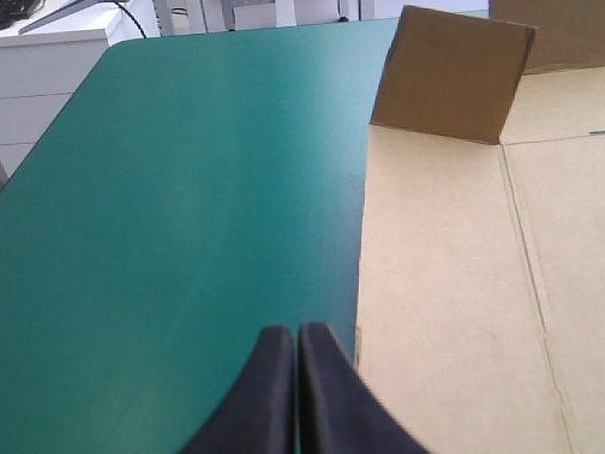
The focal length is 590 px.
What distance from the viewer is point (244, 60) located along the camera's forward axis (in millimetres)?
663

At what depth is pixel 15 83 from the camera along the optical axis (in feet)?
4.721

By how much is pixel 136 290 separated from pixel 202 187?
116 millimetres

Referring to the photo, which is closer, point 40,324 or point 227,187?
point 40,324

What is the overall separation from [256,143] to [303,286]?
186 millimetres

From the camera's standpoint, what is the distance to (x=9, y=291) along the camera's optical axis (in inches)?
15.68

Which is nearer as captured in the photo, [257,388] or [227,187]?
[257,388]

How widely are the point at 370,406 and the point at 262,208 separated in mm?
366

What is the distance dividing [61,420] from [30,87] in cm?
132.4

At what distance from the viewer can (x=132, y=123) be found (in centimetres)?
56.9

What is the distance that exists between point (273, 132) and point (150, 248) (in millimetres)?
171

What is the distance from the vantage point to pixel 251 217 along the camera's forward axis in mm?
440

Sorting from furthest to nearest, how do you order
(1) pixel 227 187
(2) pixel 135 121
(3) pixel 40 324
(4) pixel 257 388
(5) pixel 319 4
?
1. (5) pixel 319 4
2. (2) pixel 135 121
3. (1) pixel 227 187
4. (3) pixel 40 324
5. (4) pixel 257 388

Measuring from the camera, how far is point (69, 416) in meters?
0.320

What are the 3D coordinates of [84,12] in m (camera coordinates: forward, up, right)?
(1.445, 0.527, -0.535)

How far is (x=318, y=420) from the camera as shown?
83 mm

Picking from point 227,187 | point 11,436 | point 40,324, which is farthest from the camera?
point 227,187

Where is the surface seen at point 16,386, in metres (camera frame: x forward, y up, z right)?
(0.338, -0.090, -0.162)

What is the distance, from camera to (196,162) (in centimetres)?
50.5

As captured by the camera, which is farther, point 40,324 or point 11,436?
point 40,324

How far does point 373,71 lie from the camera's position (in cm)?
61.4

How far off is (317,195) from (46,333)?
212 mm

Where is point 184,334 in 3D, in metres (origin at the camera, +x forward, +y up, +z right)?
(0.357, -0.065, -0.071)
